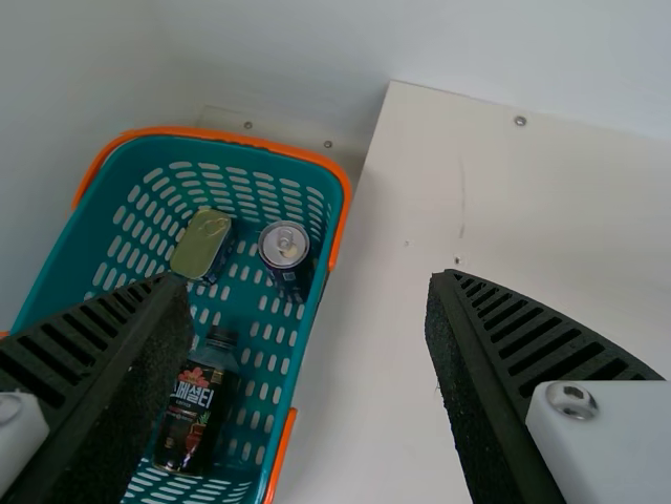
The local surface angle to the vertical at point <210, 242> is 88 degrees.
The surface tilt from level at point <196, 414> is 6 degrees.
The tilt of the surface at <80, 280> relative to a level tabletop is 85 degrees.
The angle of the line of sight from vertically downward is 20 degrees.
